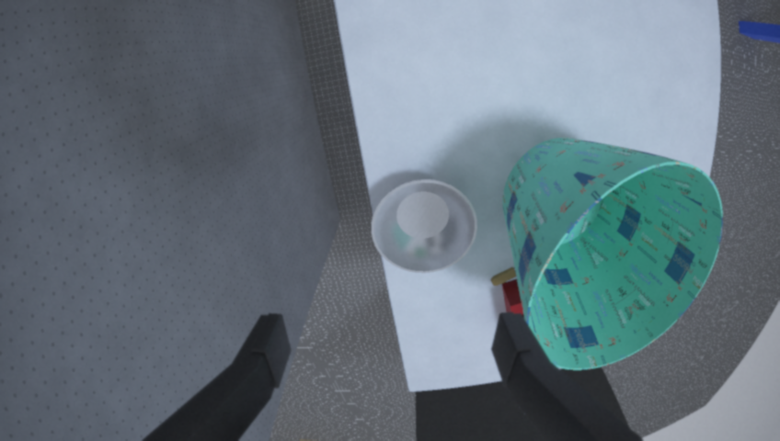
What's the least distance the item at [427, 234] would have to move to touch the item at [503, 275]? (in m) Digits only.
0.092
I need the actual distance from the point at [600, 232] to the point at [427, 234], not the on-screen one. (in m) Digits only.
0.249
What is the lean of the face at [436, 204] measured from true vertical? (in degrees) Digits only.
89
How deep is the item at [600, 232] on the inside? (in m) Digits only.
0.193
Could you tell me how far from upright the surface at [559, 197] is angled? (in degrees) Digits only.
9
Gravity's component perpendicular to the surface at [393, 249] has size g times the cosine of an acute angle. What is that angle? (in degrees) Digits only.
61
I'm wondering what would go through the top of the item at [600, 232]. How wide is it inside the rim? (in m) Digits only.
0.222
